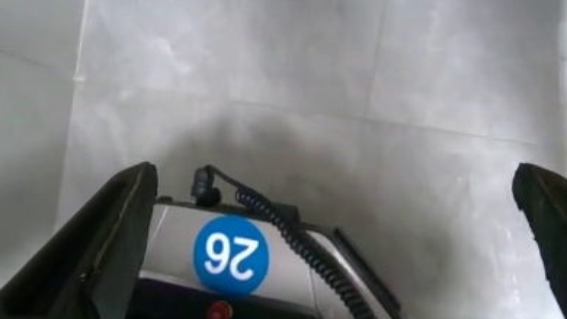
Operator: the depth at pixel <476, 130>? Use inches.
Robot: It's roughly 28.1 inches from the lens.
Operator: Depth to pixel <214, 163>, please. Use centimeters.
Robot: I'd estimate 82.9 centimeters.
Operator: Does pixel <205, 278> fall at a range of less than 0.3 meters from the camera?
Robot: no
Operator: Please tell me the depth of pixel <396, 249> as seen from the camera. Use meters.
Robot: That's 0.750 meters.
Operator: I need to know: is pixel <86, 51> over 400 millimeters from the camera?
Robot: yes
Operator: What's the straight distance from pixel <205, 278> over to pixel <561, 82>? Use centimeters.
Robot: It comes to 56.5 centimeters.
